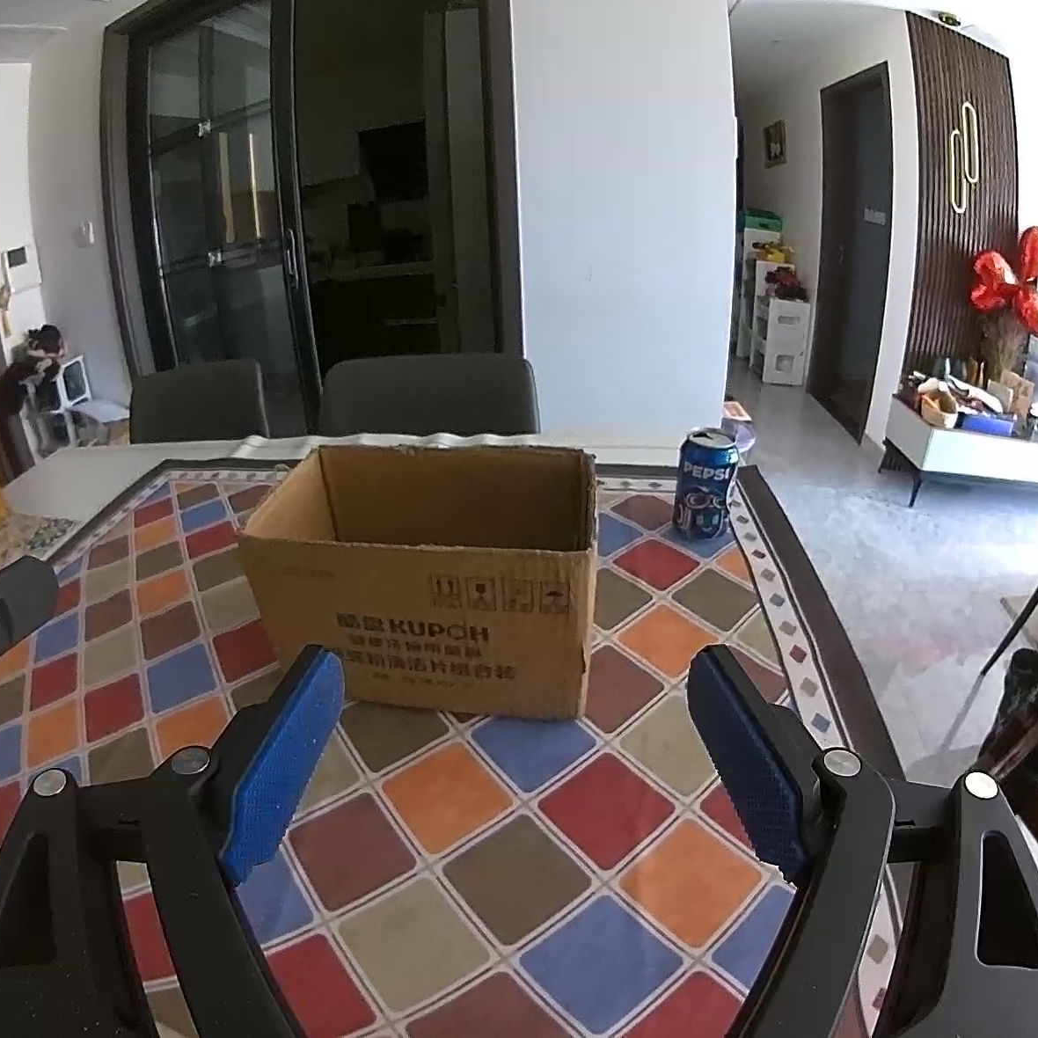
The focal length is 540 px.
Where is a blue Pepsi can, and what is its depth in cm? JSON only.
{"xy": [710, 456], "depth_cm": 51.3}
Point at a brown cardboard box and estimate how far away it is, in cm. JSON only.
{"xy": [446, 571], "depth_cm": 30.5}
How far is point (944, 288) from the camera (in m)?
1.759
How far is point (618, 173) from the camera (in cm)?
123.7
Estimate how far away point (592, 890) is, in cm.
25.4
